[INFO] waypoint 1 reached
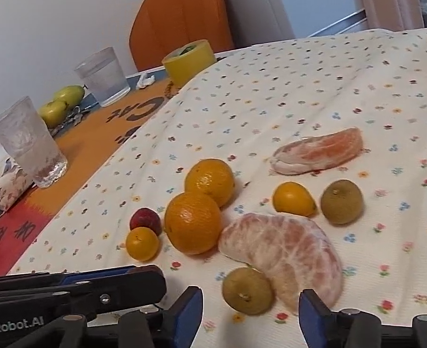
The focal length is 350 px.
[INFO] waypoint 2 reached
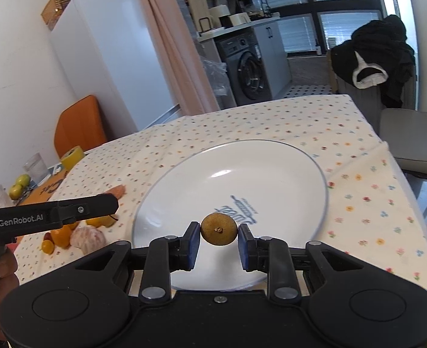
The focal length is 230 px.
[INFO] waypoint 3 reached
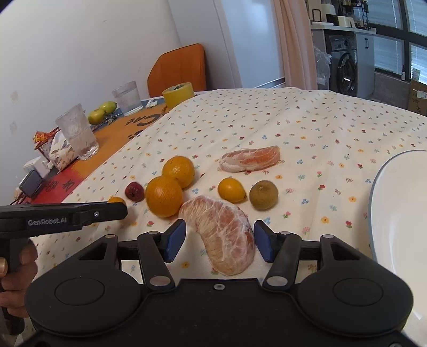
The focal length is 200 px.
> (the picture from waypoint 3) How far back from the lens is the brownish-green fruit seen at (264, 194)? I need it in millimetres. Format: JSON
{"value_mm": 172}
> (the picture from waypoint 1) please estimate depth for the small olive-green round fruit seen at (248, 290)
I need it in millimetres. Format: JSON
{"value_mm": 181}
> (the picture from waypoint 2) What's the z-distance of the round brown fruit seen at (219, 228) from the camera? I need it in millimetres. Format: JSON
{"value_mm": 135}
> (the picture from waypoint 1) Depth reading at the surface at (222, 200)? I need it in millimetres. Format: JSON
{"value_mm": 260}
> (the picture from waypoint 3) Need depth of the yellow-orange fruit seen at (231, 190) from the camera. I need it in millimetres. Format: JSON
{"value_mm": 190}
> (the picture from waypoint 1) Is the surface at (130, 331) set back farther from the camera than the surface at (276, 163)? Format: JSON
{"value": false}
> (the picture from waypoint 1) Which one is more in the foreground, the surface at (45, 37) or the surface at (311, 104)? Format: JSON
{"value": "surface at (311, 104)"}
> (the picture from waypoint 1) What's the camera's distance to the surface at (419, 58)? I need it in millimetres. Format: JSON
{"value_mm": 334}
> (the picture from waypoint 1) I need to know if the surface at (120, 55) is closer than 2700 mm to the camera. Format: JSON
{"value": true}
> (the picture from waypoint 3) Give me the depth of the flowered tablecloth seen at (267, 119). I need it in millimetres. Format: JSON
{"value_mm": 315}
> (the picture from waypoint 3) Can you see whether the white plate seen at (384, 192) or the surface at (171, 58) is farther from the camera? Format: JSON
{"value": "surface at (171, 58)"}
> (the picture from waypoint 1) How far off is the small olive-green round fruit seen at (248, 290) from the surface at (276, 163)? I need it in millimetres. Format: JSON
{"value_mm": 116}
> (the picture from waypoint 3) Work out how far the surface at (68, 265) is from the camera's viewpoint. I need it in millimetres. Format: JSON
{"value_mm": 52}
